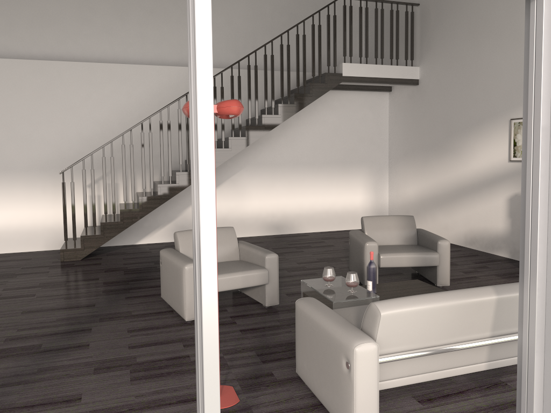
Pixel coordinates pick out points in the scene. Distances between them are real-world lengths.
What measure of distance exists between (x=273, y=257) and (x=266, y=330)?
0.76m

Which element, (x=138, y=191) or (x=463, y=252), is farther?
(x=138, y=191)

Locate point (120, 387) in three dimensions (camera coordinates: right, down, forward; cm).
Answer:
(-99, 128, 305)

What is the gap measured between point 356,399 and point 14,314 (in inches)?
142

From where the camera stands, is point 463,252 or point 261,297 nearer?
point 261,297

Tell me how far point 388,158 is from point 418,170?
39.7 inches

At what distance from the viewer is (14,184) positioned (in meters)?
7.43

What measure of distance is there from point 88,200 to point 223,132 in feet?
8.21

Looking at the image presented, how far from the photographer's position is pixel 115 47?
28.6 feet

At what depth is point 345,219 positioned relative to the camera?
928 centimetres

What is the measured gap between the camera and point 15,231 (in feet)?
24.5

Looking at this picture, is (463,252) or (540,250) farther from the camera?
(463,252)

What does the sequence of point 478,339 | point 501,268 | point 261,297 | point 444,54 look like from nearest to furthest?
point 478,339 → point 261,297 → point 501,268 → point 444,54

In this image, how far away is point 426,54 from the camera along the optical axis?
8221mm

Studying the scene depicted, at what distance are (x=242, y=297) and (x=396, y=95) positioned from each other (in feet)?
18.9

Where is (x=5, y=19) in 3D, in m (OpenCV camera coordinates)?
(-4.60, -2.87, 8.12)

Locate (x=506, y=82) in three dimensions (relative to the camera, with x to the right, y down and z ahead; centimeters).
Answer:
(318, -145, 657)

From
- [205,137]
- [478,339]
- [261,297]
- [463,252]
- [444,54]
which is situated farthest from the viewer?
[444,54]

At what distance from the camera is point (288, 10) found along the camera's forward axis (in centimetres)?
970

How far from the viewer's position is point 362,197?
936cm

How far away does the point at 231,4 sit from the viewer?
933 centimetres

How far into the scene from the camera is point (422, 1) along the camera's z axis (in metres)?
8.28

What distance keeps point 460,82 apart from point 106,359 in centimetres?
641
